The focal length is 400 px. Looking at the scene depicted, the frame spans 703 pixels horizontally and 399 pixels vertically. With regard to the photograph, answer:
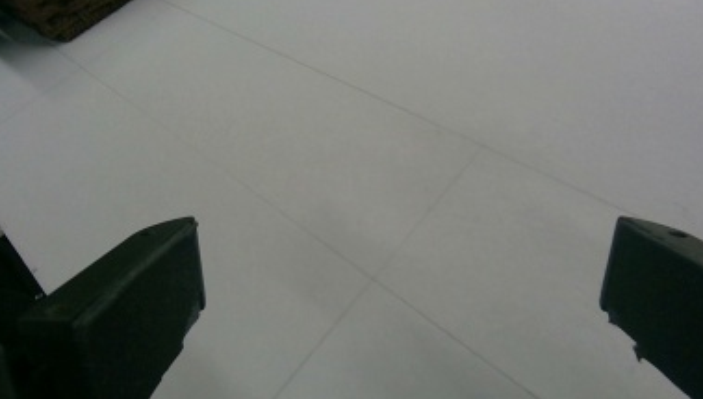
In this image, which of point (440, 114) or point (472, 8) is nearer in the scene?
point (440, 114)

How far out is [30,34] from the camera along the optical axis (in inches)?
14.56

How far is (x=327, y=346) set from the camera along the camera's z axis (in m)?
0.171

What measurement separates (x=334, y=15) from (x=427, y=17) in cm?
7.0

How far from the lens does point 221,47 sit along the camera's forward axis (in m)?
0.307

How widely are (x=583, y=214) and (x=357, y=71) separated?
16.0cm

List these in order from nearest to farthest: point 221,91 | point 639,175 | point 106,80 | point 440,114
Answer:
1. point 639,175
2. point 440,114
3. point 221,91
4. point 106,80

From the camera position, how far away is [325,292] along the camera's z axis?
18.4 centimetres

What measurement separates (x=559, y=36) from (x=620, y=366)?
197 millimetres

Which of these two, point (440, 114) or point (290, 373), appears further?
point (440, 114)

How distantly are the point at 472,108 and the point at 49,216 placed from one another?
0.842ft

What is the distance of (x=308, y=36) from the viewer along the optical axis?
0.967ft

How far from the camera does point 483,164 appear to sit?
0.681ft

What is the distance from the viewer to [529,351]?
15.5 centimetres

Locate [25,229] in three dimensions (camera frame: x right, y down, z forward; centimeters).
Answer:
(-19.2, 1.8, 24.0)

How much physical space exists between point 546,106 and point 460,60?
2.44 inches

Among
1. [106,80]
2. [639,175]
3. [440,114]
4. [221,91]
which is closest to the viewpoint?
[639,175]

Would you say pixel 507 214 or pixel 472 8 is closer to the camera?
pixel 507 214

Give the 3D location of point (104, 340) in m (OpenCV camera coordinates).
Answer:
(-0.036, 0.021, 0.059)

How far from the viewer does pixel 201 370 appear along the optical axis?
17.5 centimetres

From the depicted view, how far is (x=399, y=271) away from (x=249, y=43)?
0.214m

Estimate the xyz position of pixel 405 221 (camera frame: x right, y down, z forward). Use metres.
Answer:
(0.027, 0.011, 0.197)

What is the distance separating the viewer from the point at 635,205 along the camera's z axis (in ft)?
0.592
